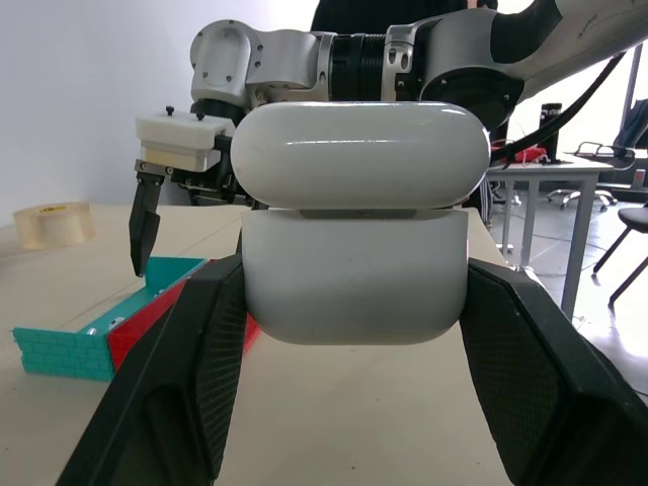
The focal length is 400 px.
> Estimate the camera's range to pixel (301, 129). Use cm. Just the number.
7.7
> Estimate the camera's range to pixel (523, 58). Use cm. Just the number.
27.2
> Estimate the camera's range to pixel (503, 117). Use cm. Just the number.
30.7
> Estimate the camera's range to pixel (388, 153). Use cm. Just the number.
7.5
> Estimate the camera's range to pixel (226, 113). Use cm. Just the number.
29.8
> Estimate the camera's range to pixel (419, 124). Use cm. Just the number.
7.6
